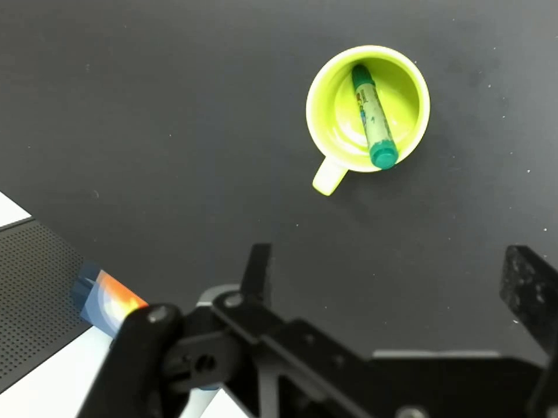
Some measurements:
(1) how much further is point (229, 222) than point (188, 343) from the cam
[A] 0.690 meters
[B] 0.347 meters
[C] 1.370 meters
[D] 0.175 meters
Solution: [B]
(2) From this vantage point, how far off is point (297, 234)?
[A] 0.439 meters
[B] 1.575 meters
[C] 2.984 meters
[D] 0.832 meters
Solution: [A]
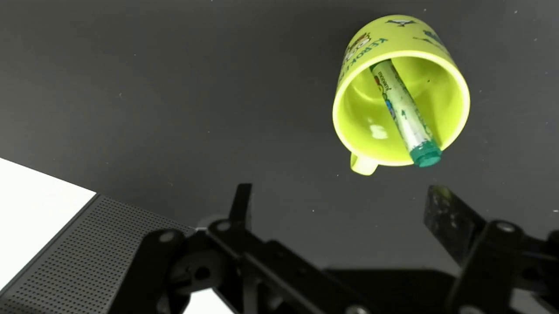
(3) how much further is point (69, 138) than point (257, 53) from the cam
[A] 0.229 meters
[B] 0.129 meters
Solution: [B]
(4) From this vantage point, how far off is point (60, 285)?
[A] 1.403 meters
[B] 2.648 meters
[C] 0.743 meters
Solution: [C]
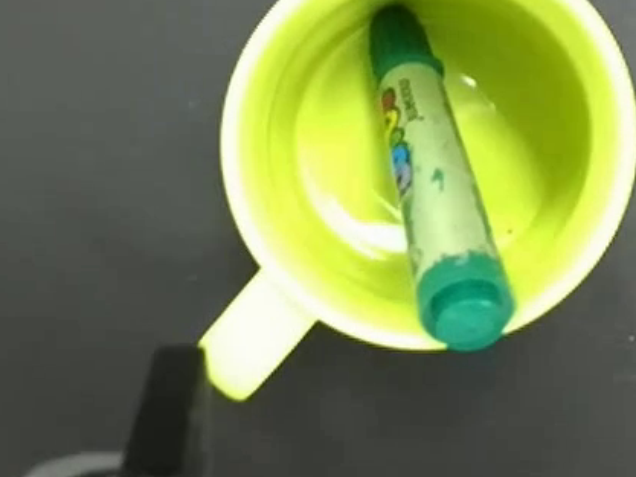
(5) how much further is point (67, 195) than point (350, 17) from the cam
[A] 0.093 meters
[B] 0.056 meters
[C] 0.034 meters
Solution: [B]
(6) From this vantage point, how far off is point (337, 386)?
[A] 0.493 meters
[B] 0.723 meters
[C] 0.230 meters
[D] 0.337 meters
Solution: [D]
